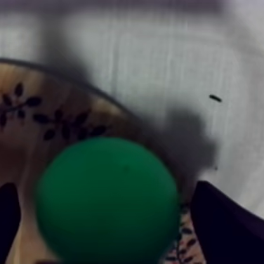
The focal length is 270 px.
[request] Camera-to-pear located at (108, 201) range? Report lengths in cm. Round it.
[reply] 9 centimeters
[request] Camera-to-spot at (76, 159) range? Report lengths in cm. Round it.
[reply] 10 centimeters
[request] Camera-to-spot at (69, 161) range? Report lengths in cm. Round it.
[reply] 10 centimeters
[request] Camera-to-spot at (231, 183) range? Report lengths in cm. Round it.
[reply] 17 centimeters
